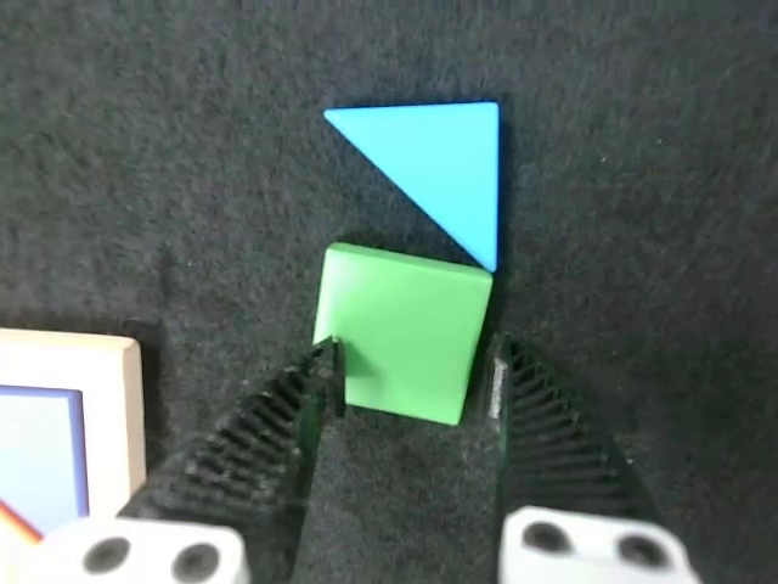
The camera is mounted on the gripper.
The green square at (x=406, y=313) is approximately 1.4 inches in width.
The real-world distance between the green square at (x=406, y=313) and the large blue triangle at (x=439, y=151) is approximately 1.3 inches.
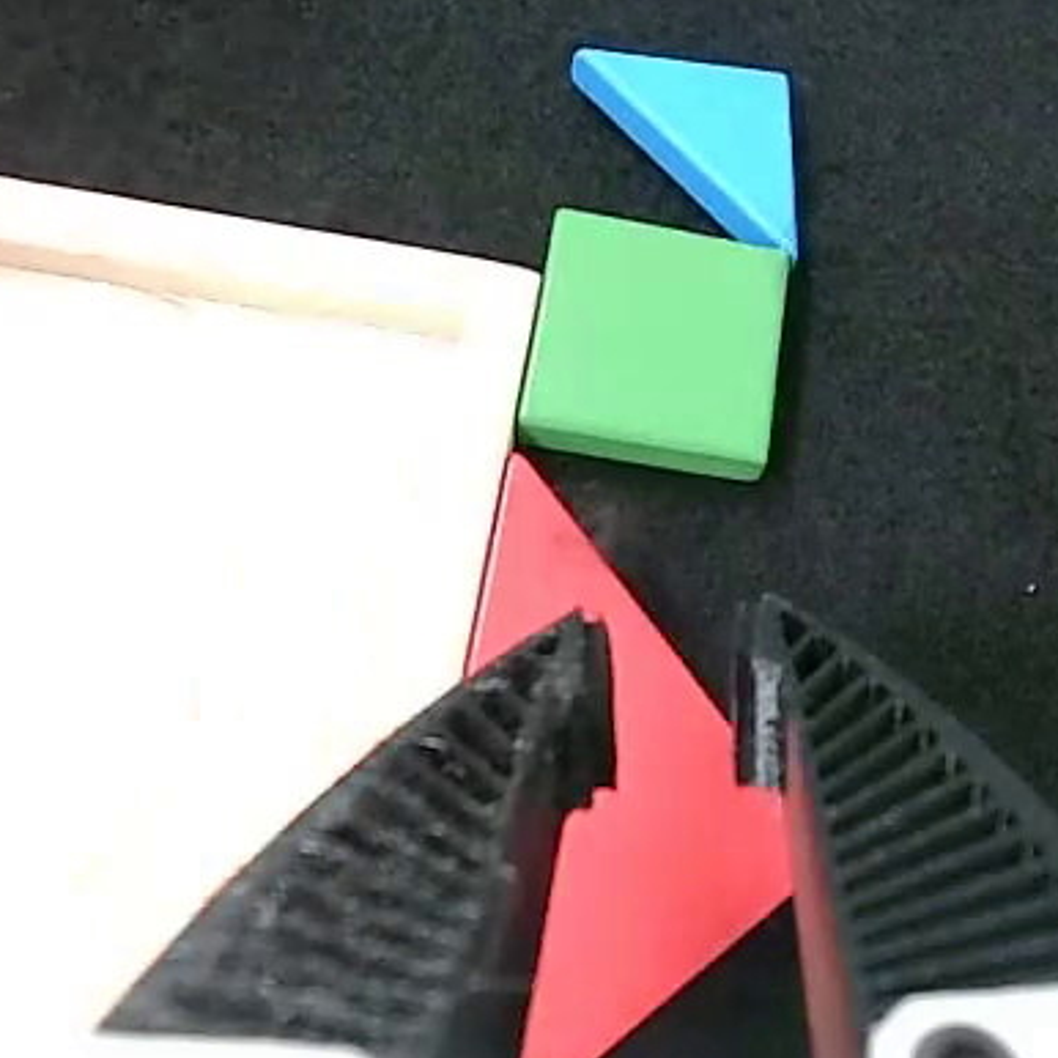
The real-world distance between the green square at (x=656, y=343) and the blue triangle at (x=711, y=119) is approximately 1.6 inches.
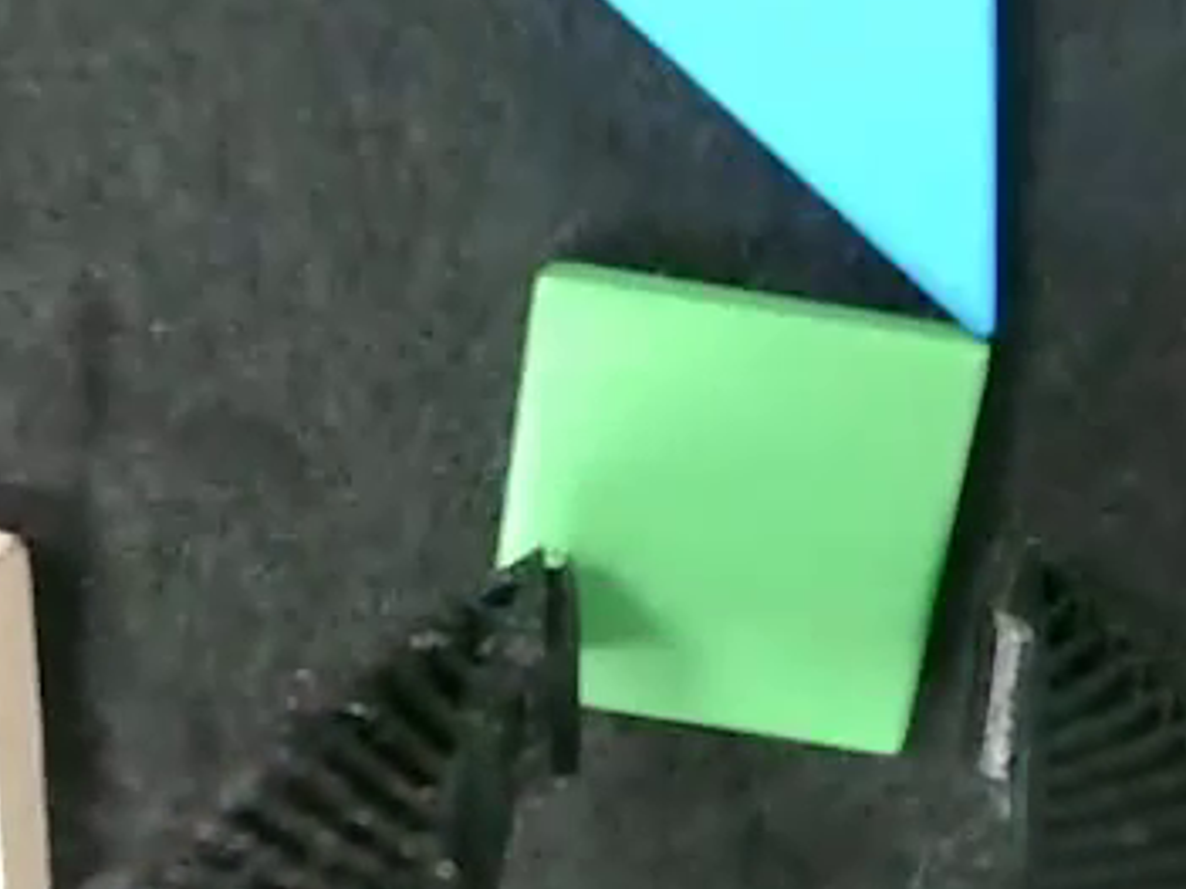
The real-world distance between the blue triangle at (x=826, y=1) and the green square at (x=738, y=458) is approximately 1.4 inches.
